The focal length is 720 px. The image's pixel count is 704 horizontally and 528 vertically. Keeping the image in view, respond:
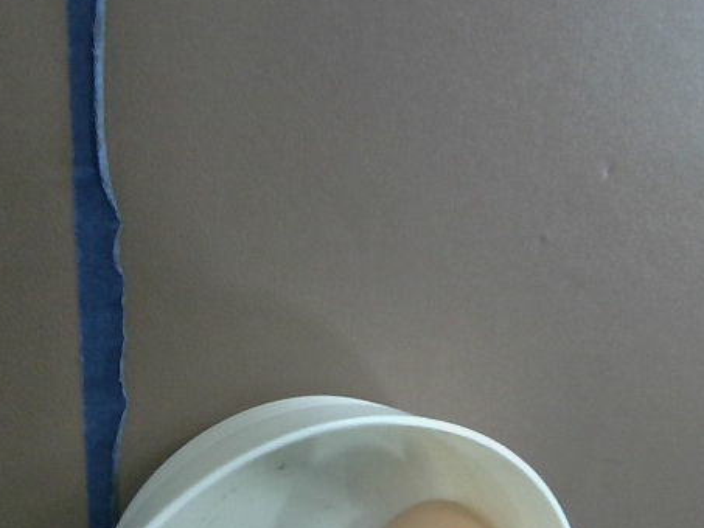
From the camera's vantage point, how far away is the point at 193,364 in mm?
179

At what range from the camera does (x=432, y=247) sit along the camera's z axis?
197 mm

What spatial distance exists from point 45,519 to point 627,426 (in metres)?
0.173

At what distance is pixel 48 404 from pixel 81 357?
0.013 metres

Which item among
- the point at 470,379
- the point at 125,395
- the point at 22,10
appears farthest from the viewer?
the point at 470,379

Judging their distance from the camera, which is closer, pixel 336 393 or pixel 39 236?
pixel 39 236

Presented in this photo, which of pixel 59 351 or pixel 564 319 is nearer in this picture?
pixel 59 351

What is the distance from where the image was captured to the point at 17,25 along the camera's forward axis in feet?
0.505

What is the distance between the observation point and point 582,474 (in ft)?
0.751

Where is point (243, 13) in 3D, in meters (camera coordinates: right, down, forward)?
(-0.025, -0.058, 0.169)

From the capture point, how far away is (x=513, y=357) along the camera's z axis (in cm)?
21.2

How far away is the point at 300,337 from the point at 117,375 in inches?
1.79

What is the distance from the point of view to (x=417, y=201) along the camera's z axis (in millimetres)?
193

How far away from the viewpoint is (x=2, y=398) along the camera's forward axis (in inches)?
6.50

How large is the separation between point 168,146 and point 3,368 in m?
0.062

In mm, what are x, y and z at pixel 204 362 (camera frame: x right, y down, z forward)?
(-36, 24, 180)

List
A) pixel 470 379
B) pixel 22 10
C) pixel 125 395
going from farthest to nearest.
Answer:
pixel 470 379 → pixel 125 395 → pixel 22 10

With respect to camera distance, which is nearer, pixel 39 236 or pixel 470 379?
pixel 39 236

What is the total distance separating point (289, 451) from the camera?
18.9 cm

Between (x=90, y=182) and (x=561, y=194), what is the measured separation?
127 mm

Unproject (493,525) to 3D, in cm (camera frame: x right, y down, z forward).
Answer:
(3.9, 7.3, 20.0)

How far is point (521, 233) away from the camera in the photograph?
206 mm

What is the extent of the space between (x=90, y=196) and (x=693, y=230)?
180 millimetres
